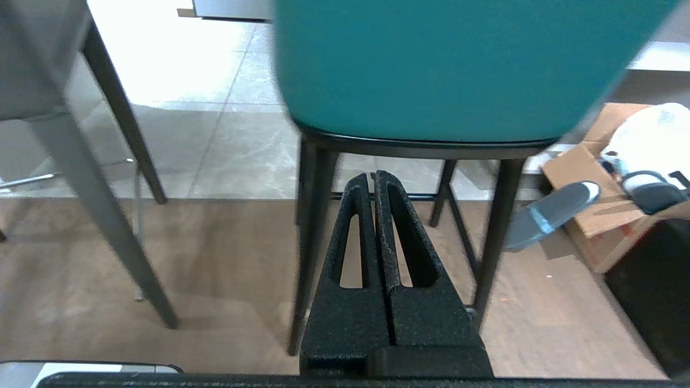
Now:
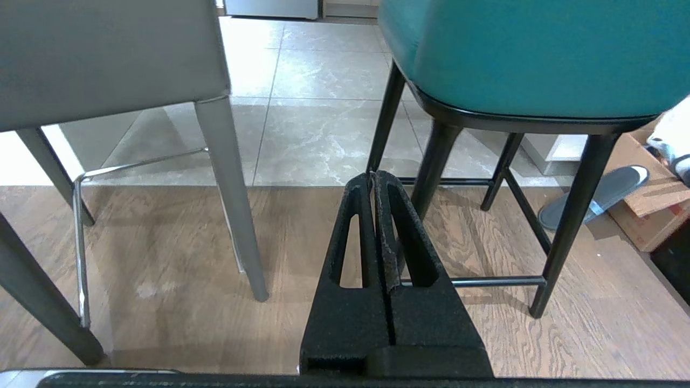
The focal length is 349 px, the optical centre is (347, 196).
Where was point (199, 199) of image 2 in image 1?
[126, 212]
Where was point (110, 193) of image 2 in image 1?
[31, 206]
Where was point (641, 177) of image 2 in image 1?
[592, 194]
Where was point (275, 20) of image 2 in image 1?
[247, 22]
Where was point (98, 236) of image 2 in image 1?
[7, 254]
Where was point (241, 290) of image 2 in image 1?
[152, 315]
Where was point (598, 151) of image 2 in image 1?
[508, 175]
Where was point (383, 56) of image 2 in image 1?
hidden
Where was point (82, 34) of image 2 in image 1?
out of view
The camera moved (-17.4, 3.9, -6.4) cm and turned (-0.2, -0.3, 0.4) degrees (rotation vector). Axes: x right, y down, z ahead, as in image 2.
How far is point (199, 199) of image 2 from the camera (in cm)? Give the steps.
Same point in image 1: (126, 212)
Lens distortion: small
Corrected for the turn = (126, 212) rotated by (0.2, 0.3, -0.4) degrees = (129, 212)
Parallax in x = 129 − 199 = -70 px
Pixels from centre = 129 − 347 = -218 px
Depth = (focal length × move right − pixels from centre × move ahead) / parallax = (349 × (-17.4) − (-218) × (-6.4)) / (-70) = (-6072.6 − 1395.2) / (-70) = -7467.8 / (-70) = 106.7 cm
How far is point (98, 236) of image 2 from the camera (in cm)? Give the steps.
Same point in image 1: (7, 254)
Lens distortion: small
Corrected for the turn = (7, 254) rotated by (0.2, 0.3, -0.4) degrees = (11, 255)
Parallax in x = 11 − 98 = -87 px
Pixels from centre = 11 − 347 = -336 px
Depth = (focal length × move right − pixels from centre × move ahead) / parallax = (349 × (-17.4) − (-336) × (-6.4)) / (-87) = (-6072.6 − 2150.4) / (-87) = -8223 / (-87) = 94.5 cm
